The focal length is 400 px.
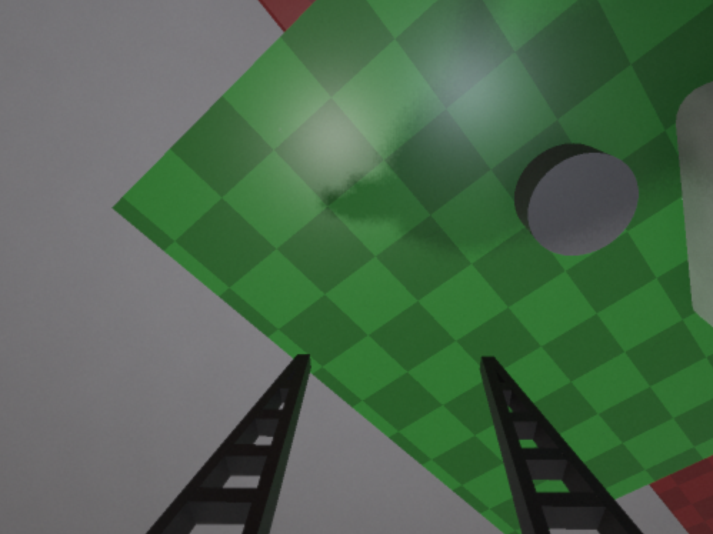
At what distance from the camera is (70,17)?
0.809 m

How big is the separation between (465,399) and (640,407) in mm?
134

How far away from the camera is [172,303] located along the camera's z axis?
113.4 centimetres

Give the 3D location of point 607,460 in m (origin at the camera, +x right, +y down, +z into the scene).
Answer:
(0.205, 0.156, 0.318)

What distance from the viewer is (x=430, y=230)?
23.0 cm

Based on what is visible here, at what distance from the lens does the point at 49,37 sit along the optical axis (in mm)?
830

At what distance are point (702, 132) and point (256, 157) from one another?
0.743 feet

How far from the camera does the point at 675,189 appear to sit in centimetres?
20.8

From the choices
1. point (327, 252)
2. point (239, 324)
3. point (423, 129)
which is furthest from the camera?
point (239, 324)

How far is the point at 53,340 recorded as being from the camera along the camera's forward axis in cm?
121.9

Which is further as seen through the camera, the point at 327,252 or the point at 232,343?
the point at 232,343

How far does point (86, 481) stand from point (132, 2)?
153.8 centimetres

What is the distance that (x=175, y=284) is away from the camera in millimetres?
1105

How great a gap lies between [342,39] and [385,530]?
180.2cm

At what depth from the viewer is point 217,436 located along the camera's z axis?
54.36 inches

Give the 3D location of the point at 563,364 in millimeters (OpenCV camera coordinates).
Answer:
(147, 68, 273)

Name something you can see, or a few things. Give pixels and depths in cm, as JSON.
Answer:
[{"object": "cylinder", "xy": [576, 199], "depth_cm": 19.1}]
